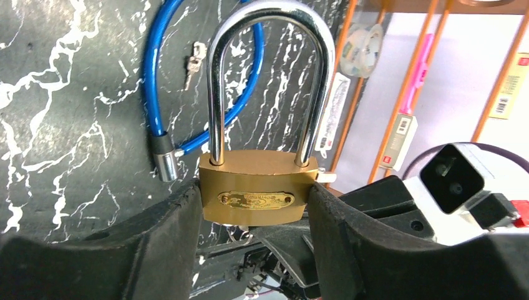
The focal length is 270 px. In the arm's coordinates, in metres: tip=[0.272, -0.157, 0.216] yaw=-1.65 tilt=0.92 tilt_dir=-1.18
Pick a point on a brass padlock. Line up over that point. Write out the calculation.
Brass padlock: at (255, 187)
Spot straight below the gripper: (255, 184)
Gap right in the image ~ -0.012 m
Gap up in the image ~ 0.010 m
Image right, in the arm's axes = (cos(yaw), sin(yaw)) = (cos(-1.65), sin(-1.65)) = (-0.079, -0.997)
Image up, in the arm's axes = (-sin(yaw), cos(yaw)) = (0.997, -0.079)
Move = gap right * image right + gap up * image up = -0.012 * (-0.079, -0.997) + 0.010 * (0.997, -0.079) = (0.011, 0.011) m
Goal = tip + move = (0.272, -0.157) + (0.011, 0.011) = (0.283, -0.146) m
Length of the move = sqrt(0.011**2 + 0.011**2) = 0.016 m
Lined up to begin with (within 0.02 m)? 0.016 < 0.02, so yes
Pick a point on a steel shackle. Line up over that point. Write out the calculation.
Steel shackle: at (268, 62)
Spot straight below the gripper: (255, 184)
Gap right in the image ~ 0.260 m
Gap up in the image ~ 0.003 m
Image right, in the arm's axes = (cos(yaw), sin(yaw)) = (cos(-1.65), sin(-1.65)) = (-0.079, -0.997)
Image up, in the arm's axes = (-sin(yaw), cos(yaw)) = (0.997, -0.079)
Move = gap right * image right + gap up * image up = 0.260 * (-0.079, -0.997) + 0.003 * (0.997, -0.079) = (-0.018, -0.259) m
Goal = tip + move = (0.272, -0.157) + (-0.018, -0.259) = (0.254, -0.416) m
Length of the move = sqrt((-0.018)**2 + (-0.259)**2) = 0.260 m
Lined up to begin with (within 0.02 m)? 0.260 >= 0.02, so no
